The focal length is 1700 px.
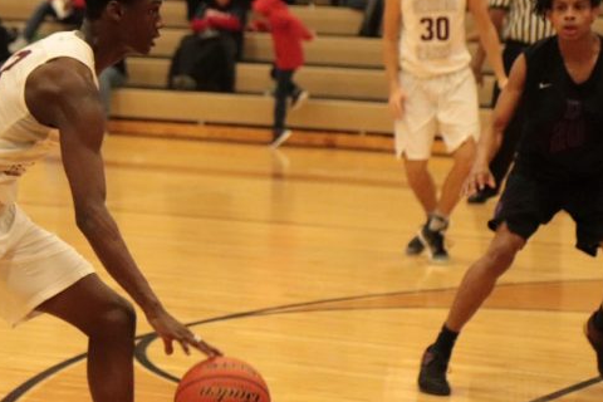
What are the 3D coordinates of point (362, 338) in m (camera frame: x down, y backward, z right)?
(0.64, -8.00, 0.28)

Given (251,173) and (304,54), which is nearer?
(251,173)

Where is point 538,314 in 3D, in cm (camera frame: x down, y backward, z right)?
(58, -883, 121)

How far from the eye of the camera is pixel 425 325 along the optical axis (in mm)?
8402

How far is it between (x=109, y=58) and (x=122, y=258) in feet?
2.19

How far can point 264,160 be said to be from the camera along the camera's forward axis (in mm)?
16283

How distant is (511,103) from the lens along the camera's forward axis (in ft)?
22.8

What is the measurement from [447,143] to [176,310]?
8.24 feet

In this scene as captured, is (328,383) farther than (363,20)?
No

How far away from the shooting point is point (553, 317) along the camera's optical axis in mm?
8774

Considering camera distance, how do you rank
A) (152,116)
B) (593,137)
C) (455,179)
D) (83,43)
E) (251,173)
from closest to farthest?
(83,43), (593,137), (455,179), (251,173), (152,116)

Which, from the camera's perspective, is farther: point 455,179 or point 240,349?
point 455,179

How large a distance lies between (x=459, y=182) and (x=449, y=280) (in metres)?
0.86

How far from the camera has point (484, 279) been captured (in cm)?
687

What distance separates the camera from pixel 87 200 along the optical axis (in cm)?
458

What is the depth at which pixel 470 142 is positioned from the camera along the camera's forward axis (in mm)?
10227

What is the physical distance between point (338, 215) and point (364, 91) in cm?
570

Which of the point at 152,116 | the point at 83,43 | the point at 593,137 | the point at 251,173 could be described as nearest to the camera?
the point at 83,43

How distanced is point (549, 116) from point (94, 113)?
2699 mm

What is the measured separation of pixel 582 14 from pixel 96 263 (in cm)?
446

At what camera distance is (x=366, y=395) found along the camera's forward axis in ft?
22.4

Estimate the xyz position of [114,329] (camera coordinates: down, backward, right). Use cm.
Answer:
(38, -496, -54)

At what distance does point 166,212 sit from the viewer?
12.2 meters
